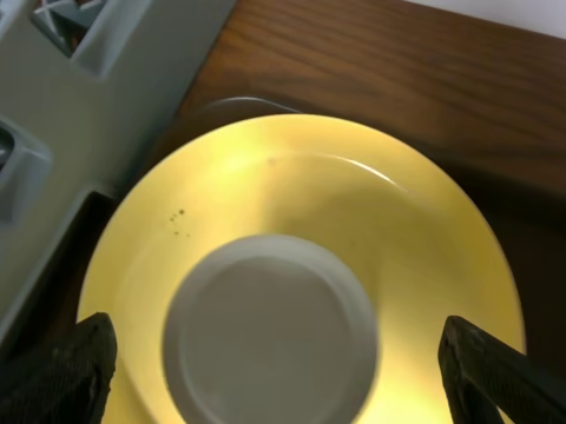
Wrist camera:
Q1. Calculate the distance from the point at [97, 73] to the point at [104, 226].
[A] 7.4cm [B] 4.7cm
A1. A

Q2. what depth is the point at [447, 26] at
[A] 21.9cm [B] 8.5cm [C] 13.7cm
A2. A

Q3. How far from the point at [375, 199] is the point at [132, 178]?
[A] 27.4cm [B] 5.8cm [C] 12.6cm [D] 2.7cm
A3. C

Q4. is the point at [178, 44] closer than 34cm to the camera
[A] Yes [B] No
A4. A

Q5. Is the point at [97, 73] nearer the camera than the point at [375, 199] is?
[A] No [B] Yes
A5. B

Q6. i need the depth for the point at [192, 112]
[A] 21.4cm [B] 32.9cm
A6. A

